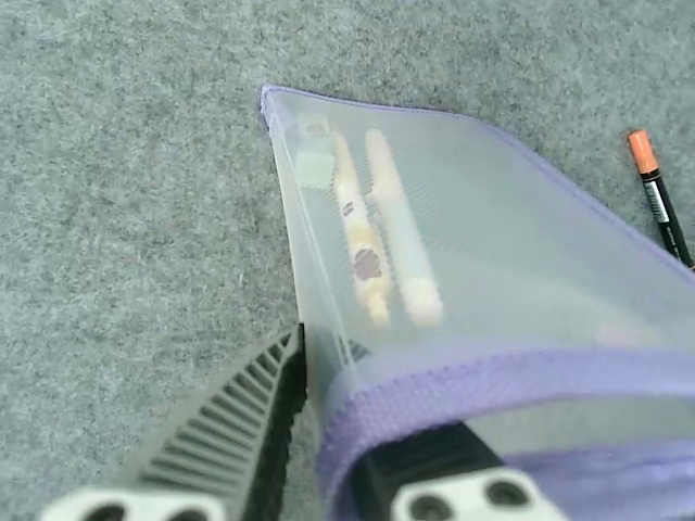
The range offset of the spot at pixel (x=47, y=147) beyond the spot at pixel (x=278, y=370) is 0.126 m.
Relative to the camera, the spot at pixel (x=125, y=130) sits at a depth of 0.245 m.
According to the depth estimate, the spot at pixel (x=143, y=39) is 0.243 m from the camera.
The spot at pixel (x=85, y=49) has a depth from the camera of 0.238 m.
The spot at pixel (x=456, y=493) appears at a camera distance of 0.072 m.
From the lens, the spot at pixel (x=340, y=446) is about 0.093 m away.
